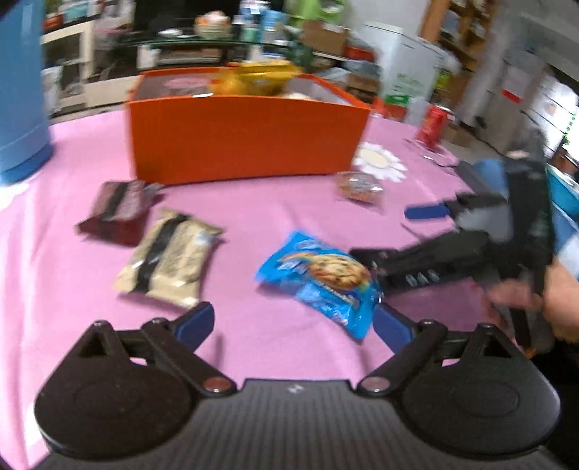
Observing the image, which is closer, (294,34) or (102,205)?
(102,205)

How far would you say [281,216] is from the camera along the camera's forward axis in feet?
0.927

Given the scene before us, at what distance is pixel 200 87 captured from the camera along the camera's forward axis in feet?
0.903

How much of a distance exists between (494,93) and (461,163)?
399.6 cm

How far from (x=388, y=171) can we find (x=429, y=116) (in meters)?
0.269

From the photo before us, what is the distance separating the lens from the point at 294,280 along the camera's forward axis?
0.677 ft

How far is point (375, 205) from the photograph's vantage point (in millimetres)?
340

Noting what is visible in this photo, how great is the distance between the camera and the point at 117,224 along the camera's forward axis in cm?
19.8

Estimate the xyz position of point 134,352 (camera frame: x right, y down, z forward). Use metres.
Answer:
(-0.060, 0.041, 0.080)

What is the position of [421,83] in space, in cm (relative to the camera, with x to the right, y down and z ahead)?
(100.1, -127.1, 174.6)

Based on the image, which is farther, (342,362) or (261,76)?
(261,76)

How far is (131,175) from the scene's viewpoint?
281 mm

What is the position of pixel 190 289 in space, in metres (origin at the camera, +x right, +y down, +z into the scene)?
(-0.077, 0.035, 0.182)

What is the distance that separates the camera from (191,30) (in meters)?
1.180

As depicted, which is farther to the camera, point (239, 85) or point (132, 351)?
point (239, 85)

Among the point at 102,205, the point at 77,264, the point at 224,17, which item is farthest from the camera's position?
the point at 224,17

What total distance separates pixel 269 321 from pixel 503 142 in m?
4.450

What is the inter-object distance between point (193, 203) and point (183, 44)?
152.4 centimetres

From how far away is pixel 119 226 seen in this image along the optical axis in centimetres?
19.9

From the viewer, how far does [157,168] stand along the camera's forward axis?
25.3cm

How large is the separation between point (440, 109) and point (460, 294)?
1.601 feet

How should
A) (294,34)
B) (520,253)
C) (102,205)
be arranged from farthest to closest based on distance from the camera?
(294,34)
(102,205)
(520,253)

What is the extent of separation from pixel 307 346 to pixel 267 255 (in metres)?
0.092
